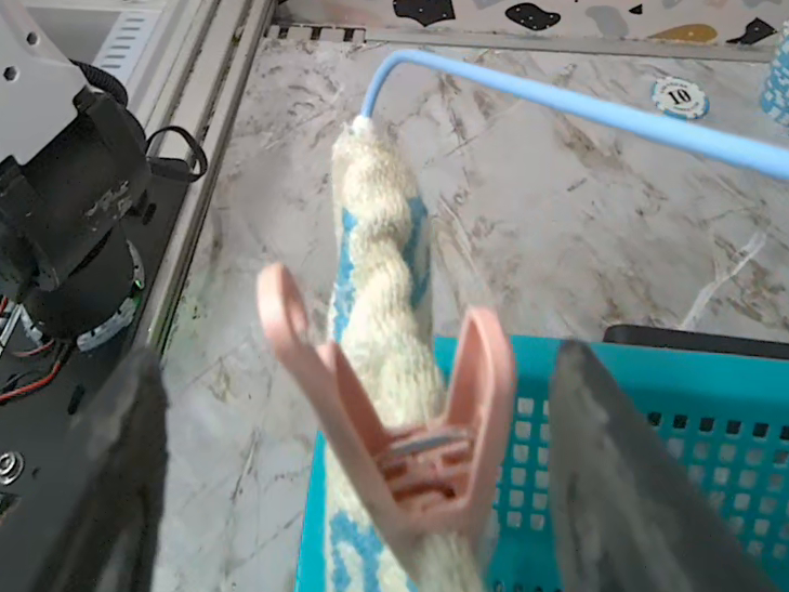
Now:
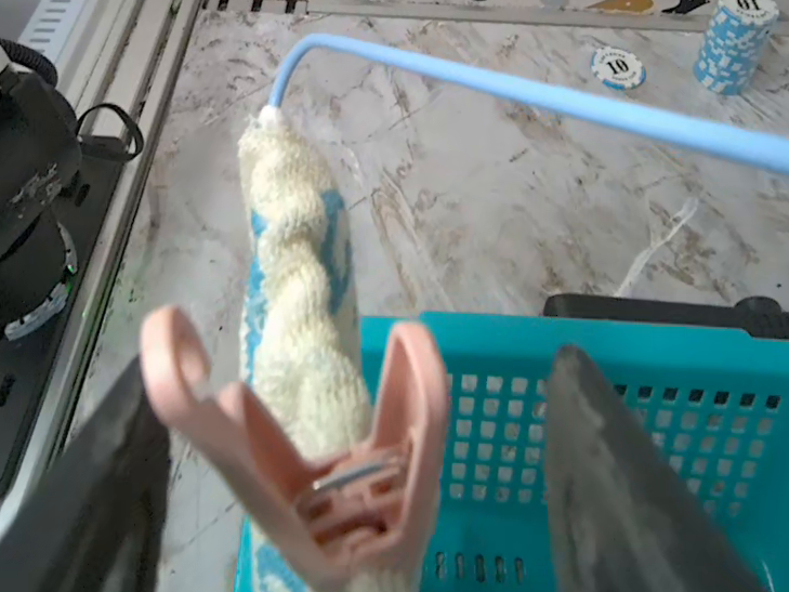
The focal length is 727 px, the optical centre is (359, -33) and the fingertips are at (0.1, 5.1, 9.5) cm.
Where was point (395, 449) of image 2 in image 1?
[465, 425]
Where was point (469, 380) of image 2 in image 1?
[526, 403]
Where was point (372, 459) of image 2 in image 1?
[445, 431]
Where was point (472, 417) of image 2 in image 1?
[529, 442]
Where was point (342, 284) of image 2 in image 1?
[422, 283]
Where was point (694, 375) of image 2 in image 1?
[757, 408]
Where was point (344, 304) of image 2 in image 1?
[423, 301]
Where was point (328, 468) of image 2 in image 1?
[405, 435]
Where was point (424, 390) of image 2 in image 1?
[494, 372]
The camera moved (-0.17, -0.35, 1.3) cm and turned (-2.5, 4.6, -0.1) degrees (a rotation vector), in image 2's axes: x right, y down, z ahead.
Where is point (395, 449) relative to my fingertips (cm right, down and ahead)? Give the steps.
Same point in image 1: (465, 425)
Lens distortion: small
With the camera's turn undone = (465, 425) rotated by (2.5, -4.6, 0.1) degrees = (403, 378)
Disparity in y = 378 - 449 = -71 px
Pixels from centre = 378 - (-33) = 411 px
Depth = (focal length * move down - pixels from centre * move ahead) / disparity = (727 * (-0.35) - 411 * 1.3) / (-71) = (-254.45 - 534.3) / (-71) = -788.75 / (-71) = 11.1 cm
Right of the camera ~ 0.6 cm
Down from the camera ~ 6.9 cm
Offset = (right, down, depth) - fingertips = (0.6, 6.9, 11.1) - (0.1, 5.1, 9.5) = (0.5, 1.8, 1.6) cm
Would closing now pinch that exact spot? no
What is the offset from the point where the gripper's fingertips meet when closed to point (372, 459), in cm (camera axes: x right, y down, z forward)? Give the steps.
Same point in image 1: (445, 431)
Lens distortion: small
With the camera's turn undone = (445, 431) rotated by (2.5, -4.6, 0.1) degrees = (384, 385)
Disparity in y = 385 - 459 = -74 px
Pixels from centre = 385 - (-33) = 418 px
Depth = (focal length * move down - pixels from centre * move ahead) / disparity = (727 * (-0.35) - 418 * 1.3) / (-74) = (-254.45 - 543.4) / (-74) = -797.85 / (-74) = 10.8 cm
Right of the camera ~ 0.2 cm
Down from the camera ~ 6.8 cm
Offset = (right, down, depth) - fingertips = (0.2, 6.8, 10.8) - (0.1, 5.1, 9.5) = (0.1, 1.7, 1.3) cm
Would closing now pinch that exact spot? no
